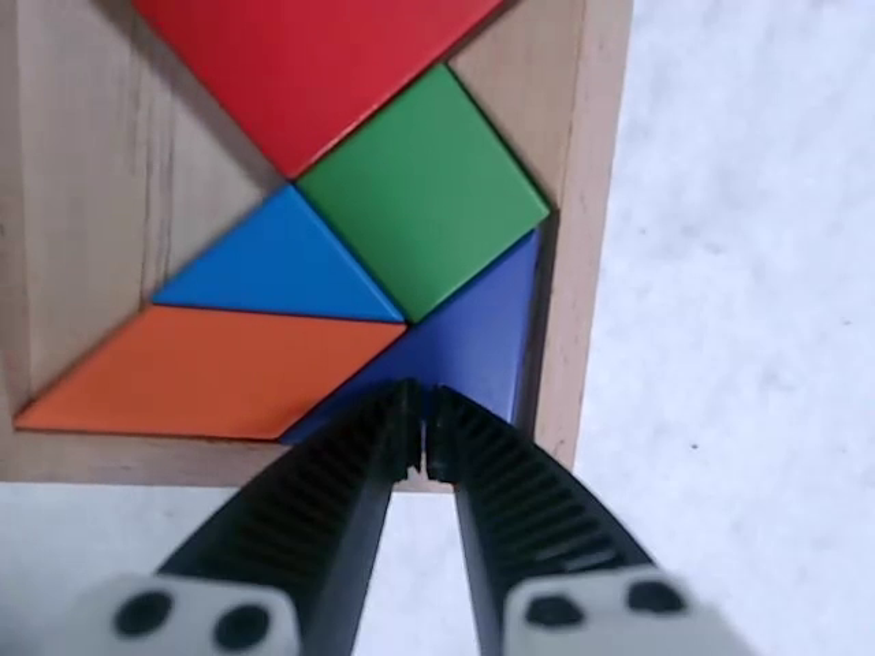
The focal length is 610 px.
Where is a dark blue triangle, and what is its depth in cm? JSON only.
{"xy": [472, 343], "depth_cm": 12.3}
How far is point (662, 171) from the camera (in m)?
0.133
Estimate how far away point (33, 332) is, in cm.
11.8
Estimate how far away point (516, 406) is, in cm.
12.8
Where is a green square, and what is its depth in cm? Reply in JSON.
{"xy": [421, 192], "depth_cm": 11.5}
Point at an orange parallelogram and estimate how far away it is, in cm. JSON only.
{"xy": [207, 373], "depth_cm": 11.8}
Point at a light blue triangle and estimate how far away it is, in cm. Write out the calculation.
Pixel: (280, 267)
Endpoints: (277, 313), (287, 187)
Span in pixels = sqrt((287 - 277)^2 + (313 - 187)^2) = 126 px
Real span: about 2.3 cm
Distance from the camera = focal length * real span / span in pixels = 610 * 2.3 / 126 = 11.1 cm
